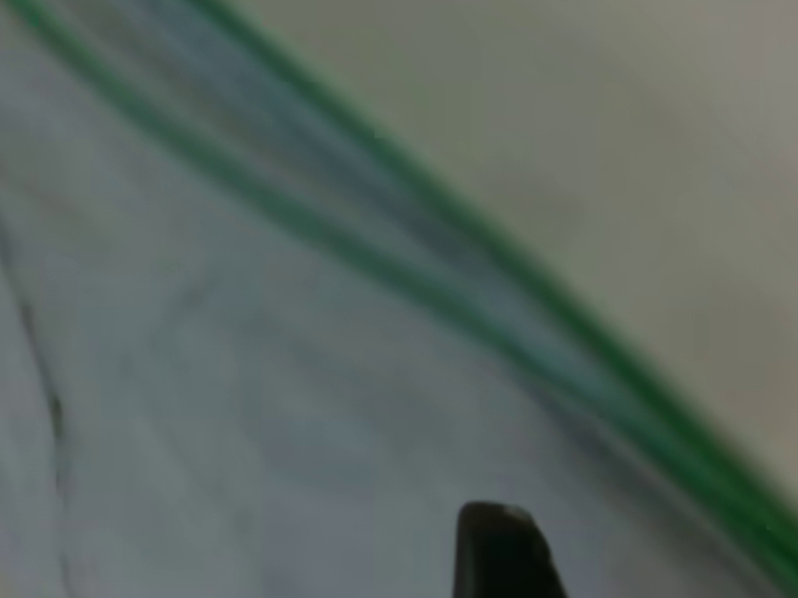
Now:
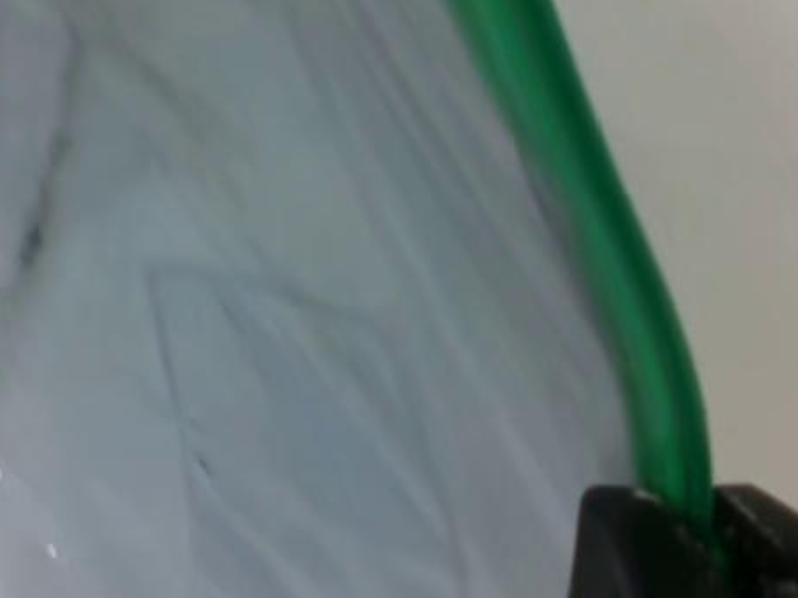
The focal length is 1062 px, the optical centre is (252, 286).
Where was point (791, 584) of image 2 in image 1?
on the gripper
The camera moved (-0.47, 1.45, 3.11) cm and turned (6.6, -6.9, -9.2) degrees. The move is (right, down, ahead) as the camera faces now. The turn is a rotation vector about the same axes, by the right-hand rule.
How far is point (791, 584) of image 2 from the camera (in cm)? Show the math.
In image 1: it moves with the camera, so can't triangulate
Depth ≈ 10.3 cm
